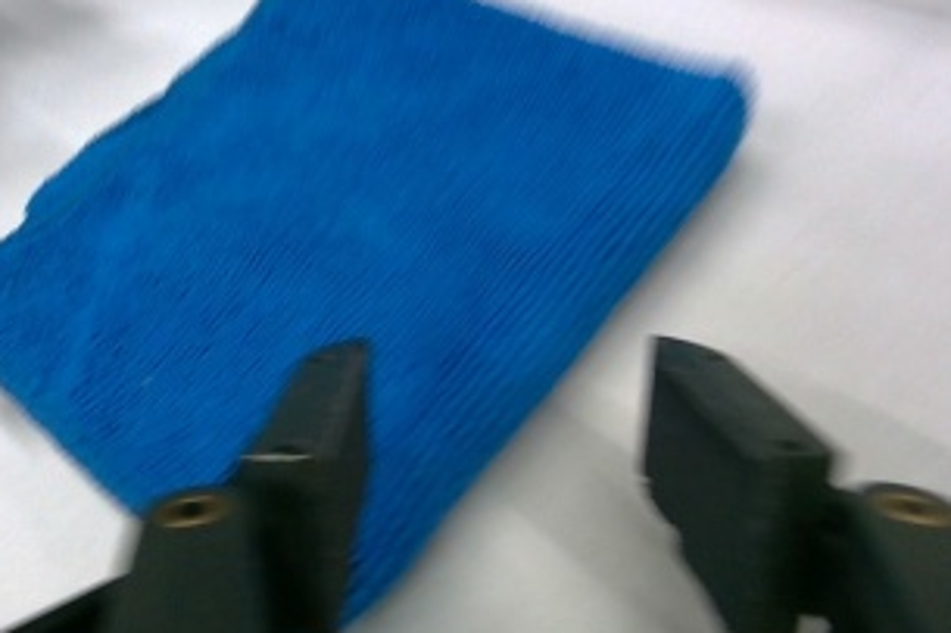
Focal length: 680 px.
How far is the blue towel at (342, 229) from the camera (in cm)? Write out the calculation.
Real span: about 15.2 cm
Edge pixels: (126, 500), (514, 16)
Apparent span = sqrt((514 - 126)^2 + (500 - 16)^2) = 620 px
Depth = focal length * real span / apparent span = 680 * 15.2 / 620 = 16.7 cm
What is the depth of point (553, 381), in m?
0.134
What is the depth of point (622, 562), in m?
0.120
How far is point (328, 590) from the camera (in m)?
0.073
